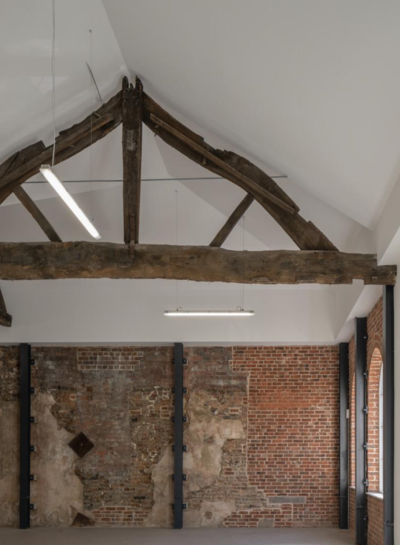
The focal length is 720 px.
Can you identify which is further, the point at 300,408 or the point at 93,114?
the point at 300,408

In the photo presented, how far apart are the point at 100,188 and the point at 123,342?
113 inches

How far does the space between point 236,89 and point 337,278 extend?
234 centimetres

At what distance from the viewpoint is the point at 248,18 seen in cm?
566

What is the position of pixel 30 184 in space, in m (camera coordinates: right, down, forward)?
(-2.24, -1.16, 9.61)

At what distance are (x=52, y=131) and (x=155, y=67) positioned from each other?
1.38 meters

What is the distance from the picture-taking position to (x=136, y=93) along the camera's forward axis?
26.5ft

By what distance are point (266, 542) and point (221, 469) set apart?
6.22 feet

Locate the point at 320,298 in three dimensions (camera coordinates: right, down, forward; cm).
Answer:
(199, 43, 1177)

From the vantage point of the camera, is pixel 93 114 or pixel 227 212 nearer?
pixel 93 114

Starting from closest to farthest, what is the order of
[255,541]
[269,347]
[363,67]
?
[363,67] < [255,541] < [269,347]

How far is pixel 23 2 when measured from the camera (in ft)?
19.4

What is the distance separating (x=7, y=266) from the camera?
7631 millimetres

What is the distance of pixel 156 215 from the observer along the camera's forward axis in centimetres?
1076

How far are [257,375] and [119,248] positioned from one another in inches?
199

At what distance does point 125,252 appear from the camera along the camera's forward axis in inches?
303

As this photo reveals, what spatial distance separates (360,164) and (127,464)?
694 centimetres

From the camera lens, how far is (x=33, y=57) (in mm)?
6707

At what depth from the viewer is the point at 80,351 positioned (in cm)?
1213

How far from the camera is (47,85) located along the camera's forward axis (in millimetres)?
7246

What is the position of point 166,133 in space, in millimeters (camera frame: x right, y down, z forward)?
(-376, -1577, 8269)

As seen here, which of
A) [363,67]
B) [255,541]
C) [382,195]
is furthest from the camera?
[255,541]

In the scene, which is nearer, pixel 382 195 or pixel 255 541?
pixel 382 195
